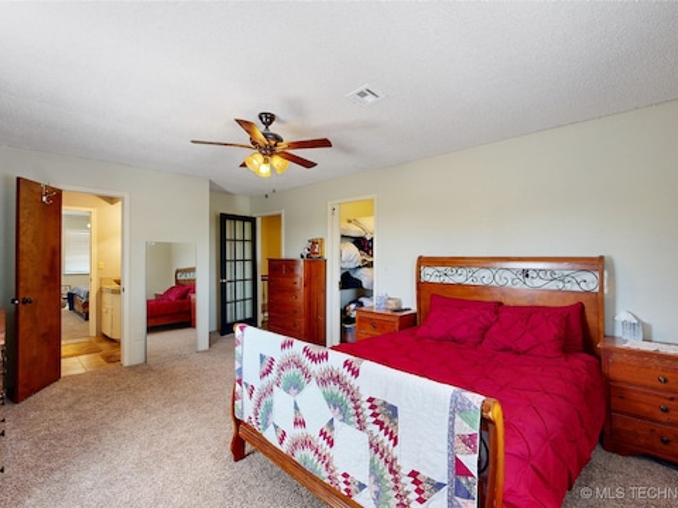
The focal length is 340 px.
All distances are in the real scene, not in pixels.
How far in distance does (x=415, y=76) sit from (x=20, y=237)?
3875 mm

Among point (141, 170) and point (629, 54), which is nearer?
point (629, 54)

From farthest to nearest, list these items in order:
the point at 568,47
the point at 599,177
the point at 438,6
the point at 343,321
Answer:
the point at 343,321 → the point at 599,177 → the point at 568,47 → the point at 438,6

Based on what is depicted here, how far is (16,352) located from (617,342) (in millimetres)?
5326

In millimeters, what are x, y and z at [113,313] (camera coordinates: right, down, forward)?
(-3358, 902, 5198)

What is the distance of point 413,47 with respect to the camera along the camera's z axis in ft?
6.14

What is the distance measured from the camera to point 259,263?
21.5 ft

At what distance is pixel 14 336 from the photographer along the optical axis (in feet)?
11.5

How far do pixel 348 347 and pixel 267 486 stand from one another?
1.06m

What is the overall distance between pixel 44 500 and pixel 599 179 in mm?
4400

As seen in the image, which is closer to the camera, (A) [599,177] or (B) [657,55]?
(B) [657,55]

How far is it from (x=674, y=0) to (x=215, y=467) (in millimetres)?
3536

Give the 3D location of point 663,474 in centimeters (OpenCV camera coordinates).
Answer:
(204, 139, 212)

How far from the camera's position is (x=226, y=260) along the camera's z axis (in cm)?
610

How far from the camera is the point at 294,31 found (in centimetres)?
175

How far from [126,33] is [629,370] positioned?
3705 millimetres

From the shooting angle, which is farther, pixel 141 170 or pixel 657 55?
pixel 141 170

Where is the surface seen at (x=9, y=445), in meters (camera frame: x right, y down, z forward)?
(-2.40, 1.40, 2.55)

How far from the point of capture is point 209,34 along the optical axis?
178 cm

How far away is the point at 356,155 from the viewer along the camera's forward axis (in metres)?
3.90

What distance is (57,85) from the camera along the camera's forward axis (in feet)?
7.71

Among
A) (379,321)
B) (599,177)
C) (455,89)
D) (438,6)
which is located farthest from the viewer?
(379,321)

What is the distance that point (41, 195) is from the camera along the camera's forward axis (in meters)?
3.61
